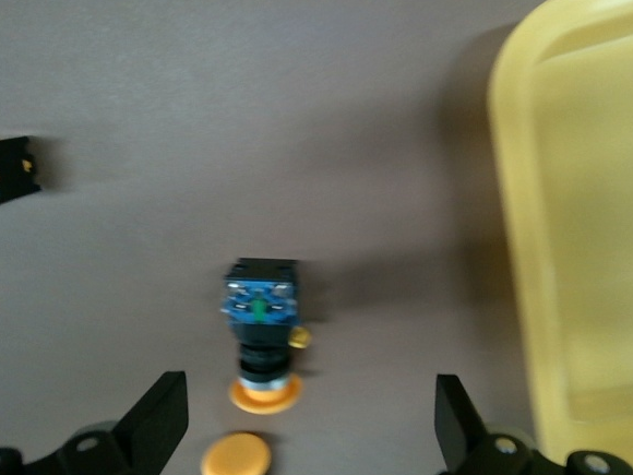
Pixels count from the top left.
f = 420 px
Q1. Measure the gap from the fingertips to the orange-yellow cap seen at (236,463). Spell it out.
A1. Thirteen centimetres

Q2. Still short of the yellow tray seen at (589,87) after the jaws advance 2 centimetres straight ahead? Yes or no?
A2. Yes

Q3. how far left-right is the yellow tray relative to the hand
Spell it out.
A3. Right: thirteen centimetres

Q4. Looking at the wrist camera feed, what's the up/down separation between the yellow tray and the gripper's pointing line? Spell it out.
A4. Up: twelve centimetres

